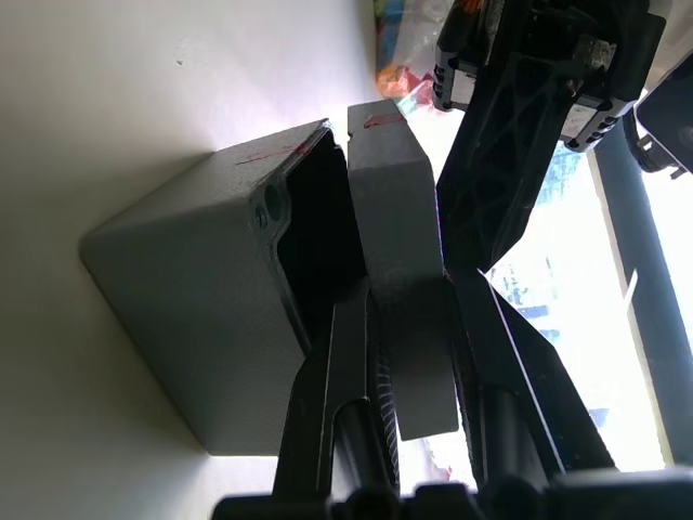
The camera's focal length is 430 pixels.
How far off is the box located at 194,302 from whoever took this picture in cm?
Maybe 8.8 centimeters.

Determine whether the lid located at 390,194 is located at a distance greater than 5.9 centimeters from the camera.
Yes

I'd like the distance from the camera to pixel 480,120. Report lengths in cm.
Estimated at 12.1 centimeters.

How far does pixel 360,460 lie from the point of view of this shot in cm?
Close to 6.4 centimeters.

